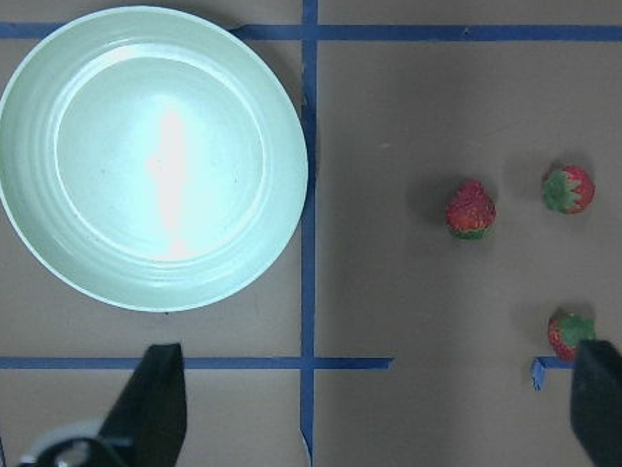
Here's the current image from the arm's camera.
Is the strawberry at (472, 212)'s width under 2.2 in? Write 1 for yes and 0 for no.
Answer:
1
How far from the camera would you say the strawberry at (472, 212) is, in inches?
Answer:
16.4 in.
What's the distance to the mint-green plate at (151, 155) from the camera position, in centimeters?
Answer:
42.6 cm.
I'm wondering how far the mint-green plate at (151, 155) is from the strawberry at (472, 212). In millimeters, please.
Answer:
213 mm.
